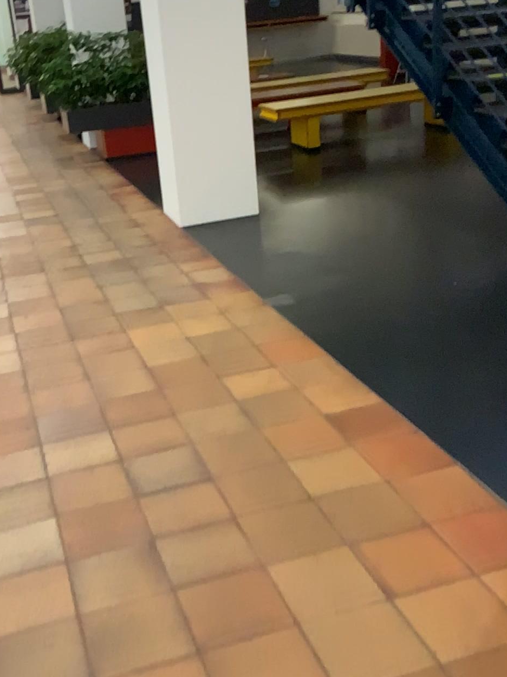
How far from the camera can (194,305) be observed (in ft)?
14.4

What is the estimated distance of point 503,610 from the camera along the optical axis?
2170mm

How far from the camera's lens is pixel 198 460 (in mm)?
2924

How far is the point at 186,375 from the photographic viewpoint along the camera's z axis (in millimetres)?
3598

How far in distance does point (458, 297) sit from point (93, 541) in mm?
2316

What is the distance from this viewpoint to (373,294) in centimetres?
433

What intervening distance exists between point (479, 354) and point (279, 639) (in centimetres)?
181

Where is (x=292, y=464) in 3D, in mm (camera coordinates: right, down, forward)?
(126, 413, 2857)

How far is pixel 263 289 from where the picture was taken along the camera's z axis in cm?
453

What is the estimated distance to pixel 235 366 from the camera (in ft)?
11.9

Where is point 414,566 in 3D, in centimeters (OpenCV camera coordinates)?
(43, 61, 235)

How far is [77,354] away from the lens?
3.90 metres

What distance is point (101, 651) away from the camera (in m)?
2.10

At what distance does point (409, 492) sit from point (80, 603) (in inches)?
40.6

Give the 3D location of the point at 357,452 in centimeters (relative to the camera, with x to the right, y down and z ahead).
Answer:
(34, 38, 291)
